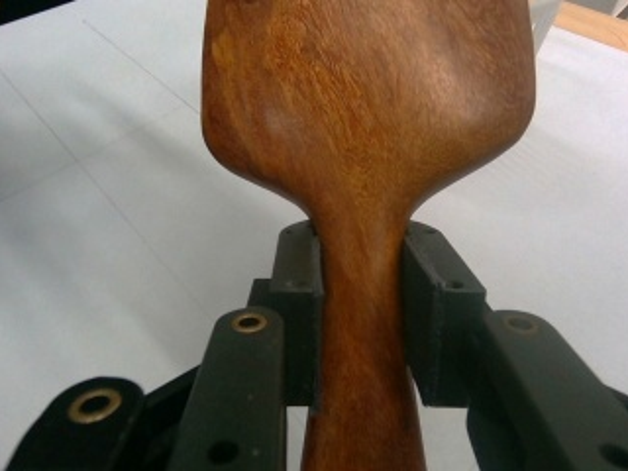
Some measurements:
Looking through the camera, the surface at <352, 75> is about 3 inches away.
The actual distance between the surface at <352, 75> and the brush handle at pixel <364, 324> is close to 2 inches.
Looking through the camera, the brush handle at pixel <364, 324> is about 3 inches away.
